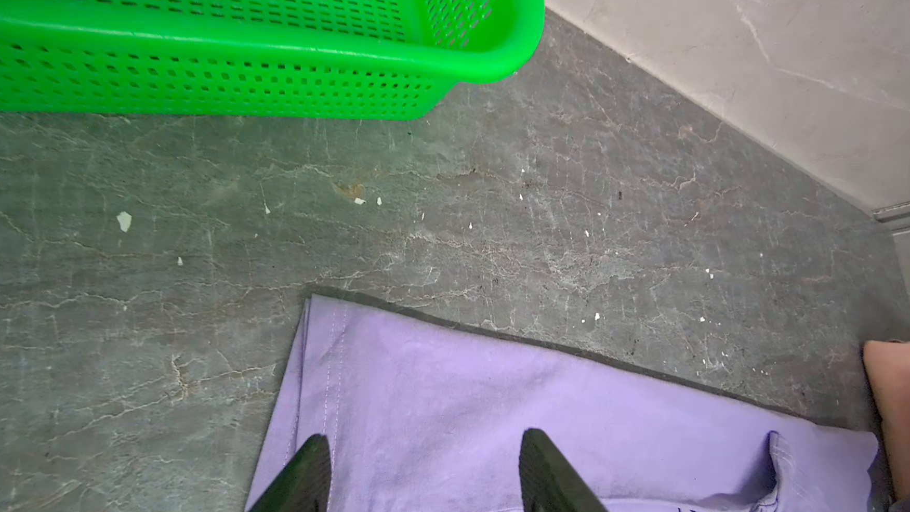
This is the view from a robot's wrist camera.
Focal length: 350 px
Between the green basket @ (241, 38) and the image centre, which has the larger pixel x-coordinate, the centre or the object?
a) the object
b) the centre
b

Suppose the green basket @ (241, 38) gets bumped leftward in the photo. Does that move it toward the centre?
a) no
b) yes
a

